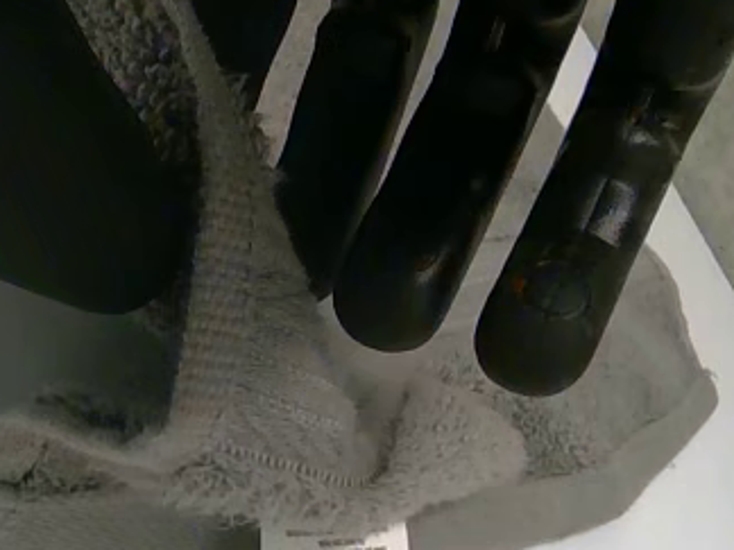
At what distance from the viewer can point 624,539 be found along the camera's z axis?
310 mm

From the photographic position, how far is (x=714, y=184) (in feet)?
2.128

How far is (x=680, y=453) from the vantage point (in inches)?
15.64

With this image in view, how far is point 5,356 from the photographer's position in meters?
0.151

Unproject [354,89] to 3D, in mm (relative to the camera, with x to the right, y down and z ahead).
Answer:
(-2, -29, 147)

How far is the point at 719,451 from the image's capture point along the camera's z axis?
0.446 meters

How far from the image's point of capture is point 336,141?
0.148 m

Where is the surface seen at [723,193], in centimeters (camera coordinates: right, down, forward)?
(24.0, -5.3, 64.5)

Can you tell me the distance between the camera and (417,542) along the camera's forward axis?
0.717 feet

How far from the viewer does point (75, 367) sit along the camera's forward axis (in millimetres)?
162

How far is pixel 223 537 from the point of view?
0.169 metres

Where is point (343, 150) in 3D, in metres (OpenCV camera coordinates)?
(-0.004, -0.020, 0.148)
